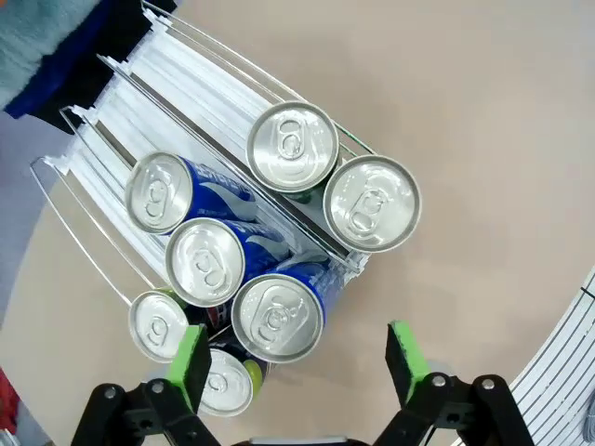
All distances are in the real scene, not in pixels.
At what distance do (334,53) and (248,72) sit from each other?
3.65 inches

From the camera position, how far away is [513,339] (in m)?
0.285

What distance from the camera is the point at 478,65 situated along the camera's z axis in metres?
0.292

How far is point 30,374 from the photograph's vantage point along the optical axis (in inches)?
15.50

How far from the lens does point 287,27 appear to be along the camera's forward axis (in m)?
0.323

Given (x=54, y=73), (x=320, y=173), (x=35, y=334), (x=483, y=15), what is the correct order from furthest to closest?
1. (x=35, y=334)
2. (x=54, y=73)
3. (x=483, y=15)
4. (x=320, y=173)

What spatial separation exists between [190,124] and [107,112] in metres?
0.129

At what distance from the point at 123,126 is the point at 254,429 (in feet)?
1.268

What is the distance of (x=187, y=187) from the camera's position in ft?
0.633

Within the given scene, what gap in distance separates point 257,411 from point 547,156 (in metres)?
0.418

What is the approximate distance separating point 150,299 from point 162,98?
0.243 metres

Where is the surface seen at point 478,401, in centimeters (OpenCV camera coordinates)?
(5.6, 5.5, 8.4)

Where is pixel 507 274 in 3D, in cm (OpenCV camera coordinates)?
(20.9, 4.9, 28.8)

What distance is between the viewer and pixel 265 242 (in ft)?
0.745

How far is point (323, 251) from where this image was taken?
0.312 meters

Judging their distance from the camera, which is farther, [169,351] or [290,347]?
[169,351]

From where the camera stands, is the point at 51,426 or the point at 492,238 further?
the point at 51,426

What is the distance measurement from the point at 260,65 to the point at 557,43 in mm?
364

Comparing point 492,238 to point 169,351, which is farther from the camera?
point 492,238

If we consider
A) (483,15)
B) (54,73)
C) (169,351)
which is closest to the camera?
(169,351)

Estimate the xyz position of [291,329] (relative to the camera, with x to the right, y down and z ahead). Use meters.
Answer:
(-0.004, 0.057, 0.179)

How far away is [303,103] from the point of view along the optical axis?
0.177m

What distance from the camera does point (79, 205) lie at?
0.367 meters
